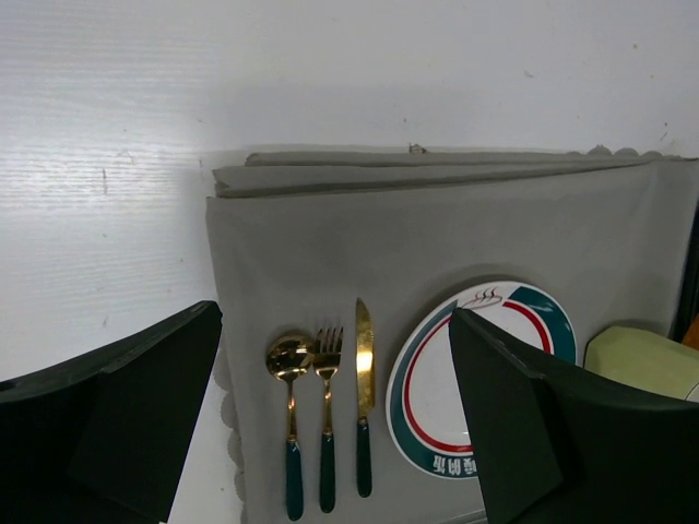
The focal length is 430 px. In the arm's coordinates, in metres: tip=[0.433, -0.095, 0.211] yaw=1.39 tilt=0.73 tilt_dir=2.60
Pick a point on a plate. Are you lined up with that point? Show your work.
Plate: pixel (426, 417)
Where the gripper would land if it went straight down: (271, 241)
Gap right in the picture ≈ 0.140 m
Gap up in the picture ≈ -0.174 m
Picture right, in the arm's axes = (cos(yaw), sin(yaw)) = (cos(1.39), sin(1.39)) = (0.180, 0.984)
Picture up, in the arm's axes = (-sin(yaw), cos(yaw)) = (-0.984, 0.180)
Move = gap right · picture right + gap up · picture up = 0.140 · (0.180, 0.984) + (-0.174) · (-0.984, 0.180) = (0.196, 0.106) m
New position = tip + move = (0.433, -0.095) + (0.196, 0.106) = (0.629, 0.011) m
Length of the move = √(0.196² + 0.106²) = 0.223 m
Lined up (within 0.02 m)? 0.223 ≥ 0.02, so no
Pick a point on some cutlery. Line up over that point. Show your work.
Cutlery: pixel (289, 355)
Where the gripper would land if it went straight down: (271, 241)
Gap right in the picture ≈ 0.011 m
Gap up in the picture ≈ -0.089 m
Picture right, in the arm's axes = (cos(yaw), sin(yaw)) = (cos(1.39), sin(1.39)) = (0.180, 0.984)
Picture up, in the arm's axes = (-sin(yaw), cos(yaw)) = (-0.984, 0.180)
Move = gap right · picture right + gap up · picture up = 0.011 · (0.180, 0.984) + (-0.089) · (-0.984, 0.180) = (0.090, -0.005) m
New position = tip + move = (0.433, -0.095) + (0.090, -0.005) = (0.523, -0.100) m
Length of the move = √(0.090² + (-0.005)²) = 0.090 m
Already lined up (within 0.02 m)? 0.090 ≥ 0.02, so no
